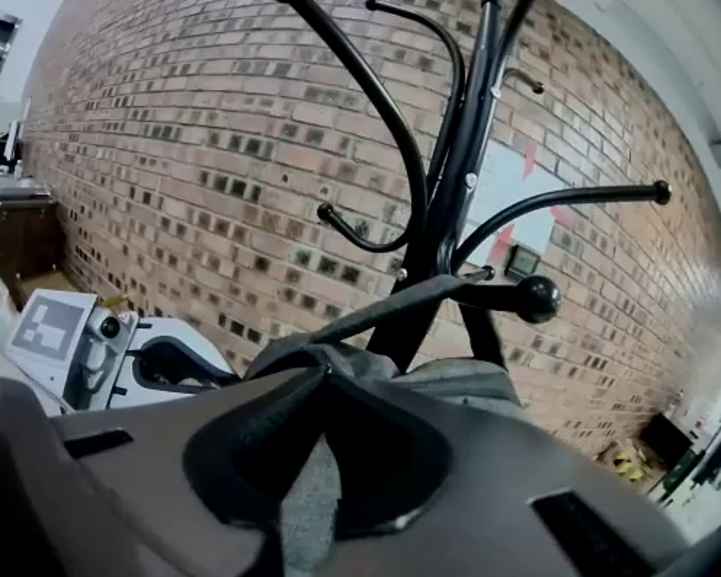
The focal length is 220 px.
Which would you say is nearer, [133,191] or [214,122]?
[214,122]

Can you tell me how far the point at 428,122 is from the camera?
43.1 centimetres

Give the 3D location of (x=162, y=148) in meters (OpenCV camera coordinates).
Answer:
(-0.639, -0.442, 0.454)

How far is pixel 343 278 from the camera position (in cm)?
55.8

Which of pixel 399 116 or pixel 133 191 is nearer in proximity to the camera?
pixel 399 116

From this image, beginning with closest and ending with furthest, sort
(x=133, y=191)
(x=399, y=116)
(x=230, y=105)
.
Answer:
(x=399, y=116)
(x=230, y=105)
(x=133, y=191)

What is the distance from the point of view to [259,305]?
597 mm

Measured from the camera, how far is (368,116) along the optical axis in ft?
1.42

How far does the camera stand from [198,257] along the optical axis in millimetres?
563

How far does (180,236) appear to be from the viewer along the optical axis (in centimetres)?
54.4

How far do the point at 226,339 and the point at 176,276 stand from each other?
273 millimetres

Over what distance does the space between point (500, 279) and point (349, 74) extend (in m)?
0.65

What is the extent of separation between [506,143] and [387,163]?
0.31 metres

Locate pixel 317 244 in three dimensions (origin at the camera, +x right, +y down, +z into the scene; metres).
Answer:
(-0.107, -0.109, 0.535)

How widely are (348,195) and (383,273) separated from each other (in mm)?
212

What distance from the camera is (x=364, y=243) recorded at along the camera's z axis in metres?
0.24

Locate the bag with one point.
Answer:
(304,503)

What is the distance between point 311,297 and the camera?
0.58 meters
